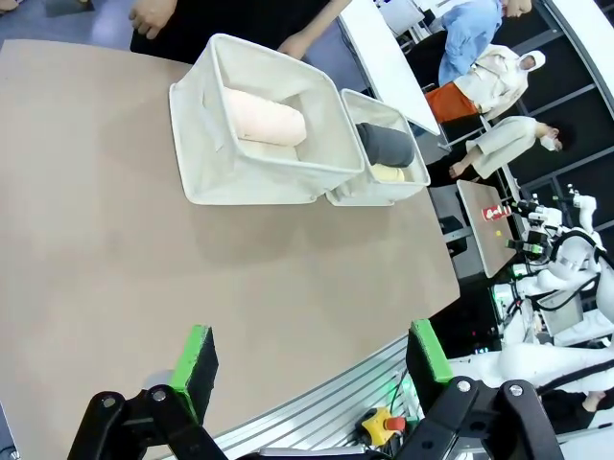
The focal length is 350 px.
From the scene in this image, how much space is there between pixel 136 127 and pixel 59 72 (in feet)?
0.508

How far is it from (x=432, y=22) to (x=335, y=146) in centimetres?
382.1

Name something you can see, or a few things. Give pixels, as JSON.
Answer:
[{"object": "yellow towel", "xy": [388, 173]}]

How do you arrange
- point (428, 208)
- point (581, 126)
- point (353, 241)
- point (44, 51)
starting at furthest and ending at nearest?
1. point (581, 126)
2. point (428, 208)
3. point (353, 241)
4. point (44, 51)

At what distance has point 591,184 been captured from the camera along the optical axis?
292.9 centimetres

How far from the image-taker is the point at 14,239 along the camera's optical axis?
0.948 feet

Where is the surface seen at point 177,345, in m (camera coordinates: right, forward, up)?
(-0.159, 0.396, -0.135)

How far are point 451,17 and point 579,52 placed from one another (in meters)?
2.693

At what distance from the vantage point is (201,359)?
0.118m

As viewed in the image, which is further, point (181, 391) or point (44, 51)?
point (44, 51)

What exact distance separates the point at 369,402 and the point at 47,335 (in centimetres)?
76.2

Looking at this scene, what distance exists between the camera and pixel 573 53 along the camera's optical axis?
276.4 centimetres

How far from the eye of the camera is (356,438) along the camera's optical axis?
0.741 metres

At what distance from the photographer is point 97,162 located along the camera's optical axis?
1.283 ft

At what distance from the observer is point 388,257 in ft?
2.641

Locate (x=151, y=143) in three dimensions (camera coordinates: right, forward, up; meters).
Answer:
(-0.223, 0.458, 0.134)

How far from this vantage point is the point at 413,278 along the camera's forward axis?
867 millimetres

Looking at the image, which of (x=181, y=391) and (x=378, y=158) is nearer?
(x=181, y=391)
